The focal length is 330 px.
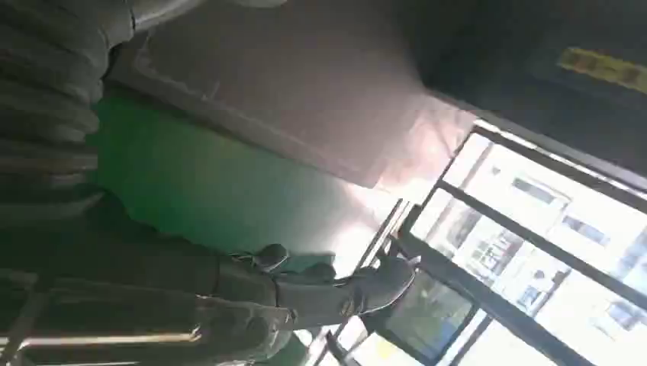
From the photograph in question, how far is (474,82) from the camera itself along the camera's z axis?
0.369m

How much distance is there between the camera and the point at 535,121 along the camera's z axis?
332 mm
